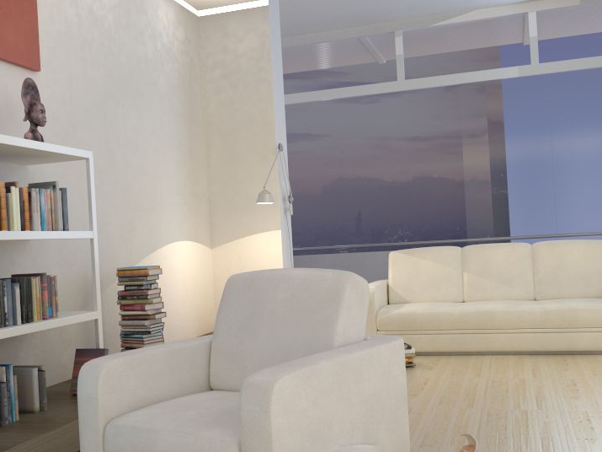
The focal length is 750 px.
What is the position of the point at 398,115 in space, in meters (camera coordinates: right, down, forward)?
(1.93, -2.20, 15.00)

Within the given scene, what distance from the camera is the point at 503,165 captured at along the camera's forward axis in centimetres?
893

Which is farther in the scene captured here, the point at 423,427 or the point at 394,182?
the point at 394,182

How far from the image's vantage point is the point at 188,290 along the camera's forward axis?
656 cm

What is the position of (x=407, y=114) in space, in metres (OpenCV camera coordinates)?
(2.11, -2.22, 15.08)

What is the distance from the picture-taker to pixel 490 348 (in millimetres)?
5877

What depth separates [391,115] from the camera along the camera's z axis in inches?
588

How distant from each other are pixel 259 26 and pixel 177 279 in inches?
98.5

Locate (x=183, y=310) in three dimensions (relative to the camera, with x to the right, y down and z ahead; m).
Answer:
(-1.02, 0.74, 6.43)

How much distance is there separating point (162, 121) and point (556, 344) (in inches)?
142

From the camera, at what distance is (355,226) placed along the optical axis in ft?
47.5

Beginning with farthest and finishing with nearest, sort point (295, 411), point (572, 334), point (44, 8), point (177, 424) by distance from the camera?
point (572, 334) → point (44, 8) → point (177, 424) → point (295, 411)

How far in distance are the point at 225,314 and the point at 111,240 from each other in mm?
2515

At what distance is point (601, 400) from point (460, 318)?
1.81 m

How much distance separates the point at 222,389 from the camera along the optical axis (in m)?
3.01

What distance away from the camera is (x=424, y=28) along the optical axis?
9.22 m

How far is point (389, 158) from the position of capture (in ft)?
48.8

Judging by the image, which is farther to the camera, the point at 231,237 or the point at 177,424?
the point at 231,237

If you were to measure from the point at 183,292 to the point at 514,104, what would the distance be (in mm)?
4708

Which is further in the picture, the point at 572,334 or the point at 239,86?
the point at 239,86

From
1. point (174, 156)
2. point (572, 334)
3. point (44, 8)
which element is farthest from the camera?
point (174, 156)

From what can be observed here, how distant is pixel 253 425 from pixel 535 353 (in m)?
4.13

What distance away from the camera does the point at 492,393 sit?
4.50 meters
